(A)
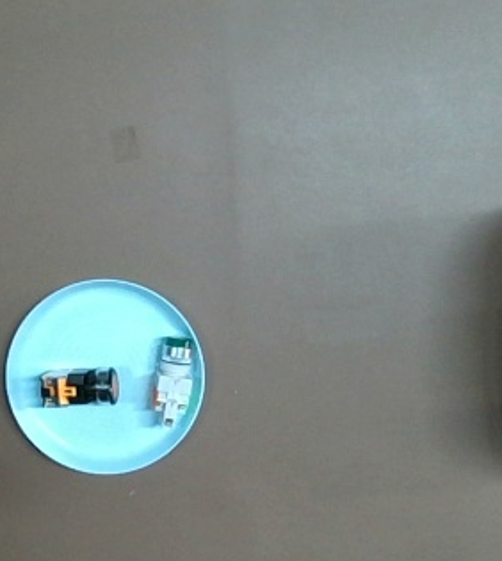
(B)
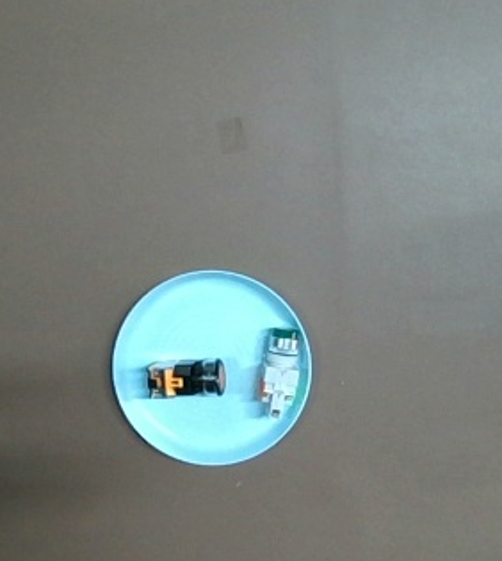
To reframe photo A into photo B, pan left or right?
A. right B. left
B. left
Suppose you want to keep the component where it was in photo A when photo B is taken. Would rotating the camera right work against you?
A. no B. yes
A. no
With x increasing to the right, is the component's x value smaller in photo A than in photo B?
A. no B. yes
B. yes
